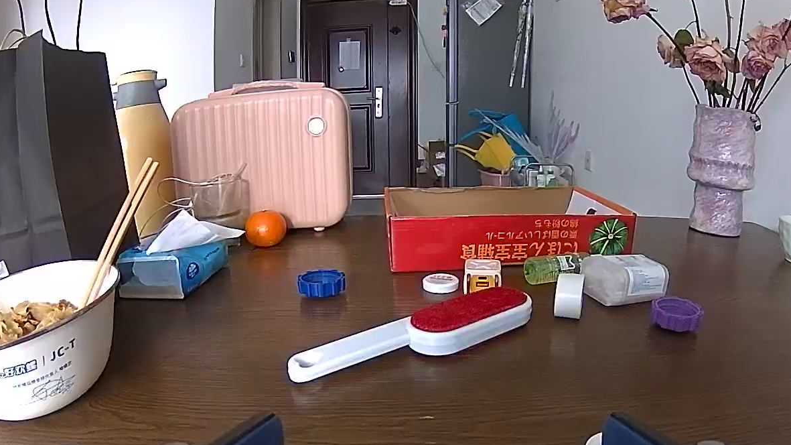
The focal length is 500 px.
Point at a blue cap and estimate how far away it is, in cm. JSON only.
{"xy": [321, 283], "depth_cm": 53.8}
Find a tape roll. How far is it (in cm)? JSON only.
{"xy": [568, 293], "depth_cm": 47.4}
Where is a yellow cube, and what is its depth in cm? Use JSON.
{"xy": [481, 275], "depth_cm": 53.4}
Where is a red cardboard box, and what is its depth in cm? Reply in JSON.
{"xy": [506, 242], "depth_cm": 62.3}
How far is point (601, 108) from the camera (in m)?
1.960
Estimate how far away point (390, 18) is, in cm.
442.4
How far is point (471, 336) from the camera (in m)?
0.426
